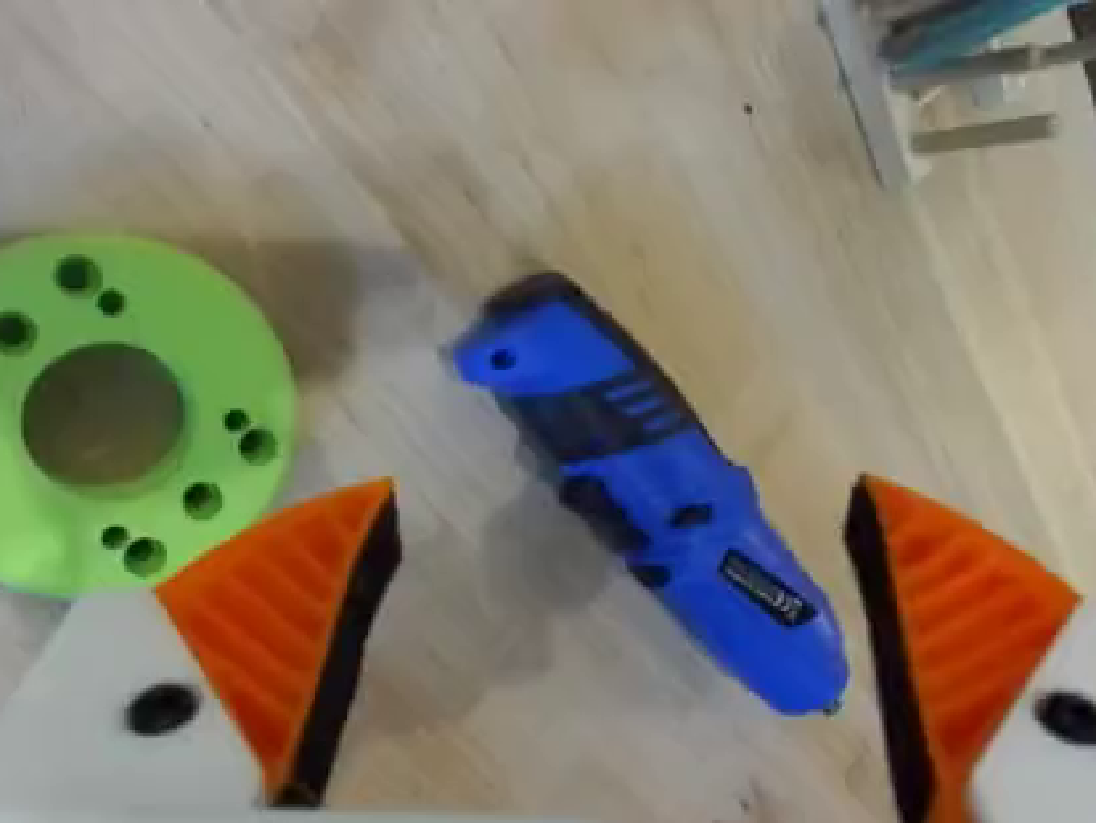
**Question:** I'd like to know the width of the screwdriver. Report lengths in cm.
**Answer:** Somewhere near 4.6 centimetres.

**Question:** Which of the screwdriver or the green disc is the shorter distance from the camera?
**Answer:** That would be the green disc.

